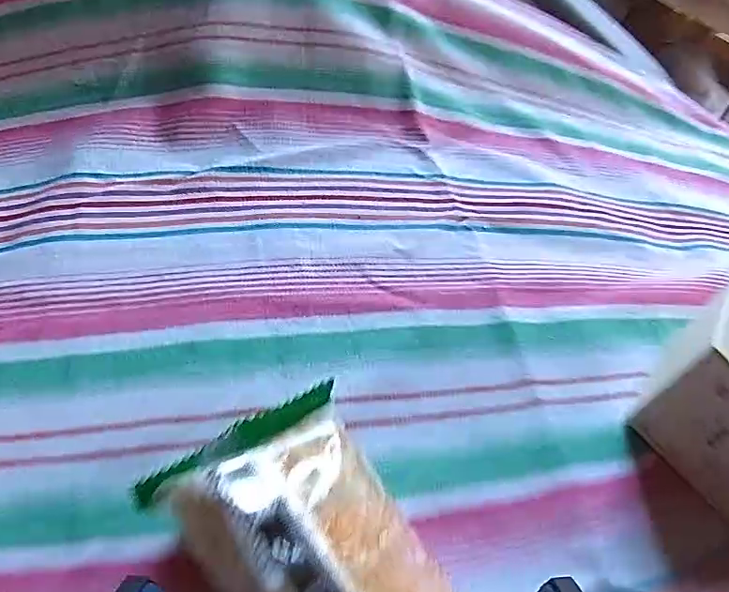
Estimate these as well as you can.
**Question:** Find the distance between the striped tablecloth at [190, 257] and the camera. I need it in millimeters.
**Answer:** 188 mm

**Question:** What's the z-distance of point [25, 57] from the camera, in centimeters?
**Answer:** 21.3 cm

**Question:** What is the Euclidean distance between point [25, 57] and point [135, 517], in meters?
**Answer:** 0.210 m

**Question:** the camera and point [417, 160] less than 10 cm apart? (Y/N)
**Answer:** N

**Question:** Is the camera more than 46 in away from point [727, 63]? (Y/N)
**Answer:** N

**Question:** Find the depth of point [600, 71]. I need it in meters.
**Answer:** 0.347 m

